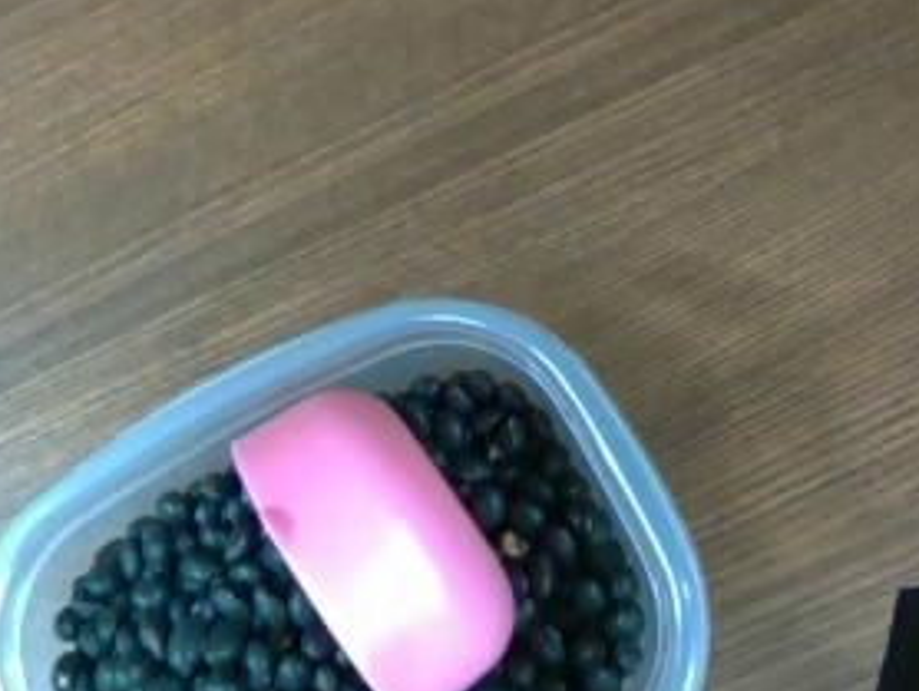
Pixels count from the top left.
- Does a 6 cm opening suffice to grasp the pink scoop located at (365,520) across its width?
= yep
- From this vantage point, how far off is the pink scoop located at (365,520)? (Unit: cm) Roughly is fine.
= 21
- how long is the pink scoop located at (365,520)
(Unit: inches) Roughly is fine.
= 3
